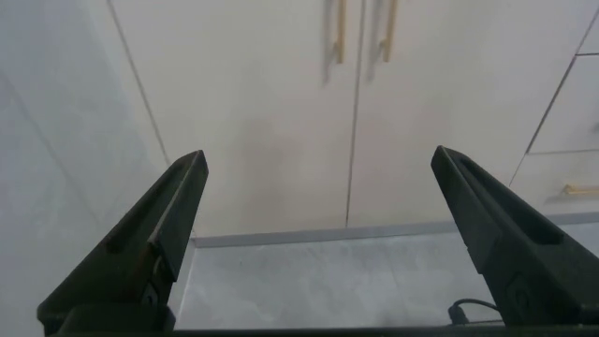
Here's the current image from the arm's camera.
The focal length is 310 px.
**What's the extra depth of the surface at (416, 146) beyond the surface at (273, 47)? In inches, please. Reply in plain English.**
Approximately 6.0 inches.

**What is the range offset of the surface at (243, 230) behind the surface at (371, 122)? In inches, please. Reply in plain English.**
Estimated 6.0 inches.

**Pick the farther one: the surface at (362, 268) or the surface at (86, 57). Reply in plain English.**
The surface at (362, 268), it's more distant.

**Please report the distance between the lens and the surface at (257, 137). In inches, please. Reply in plain English.**
Roughly 24.3 inches.

**Find the distance between the surface at (416, 146) and the surface at (371, 122). In inches, please. Reply in plain English.**
Estimated: 5.0 inches.

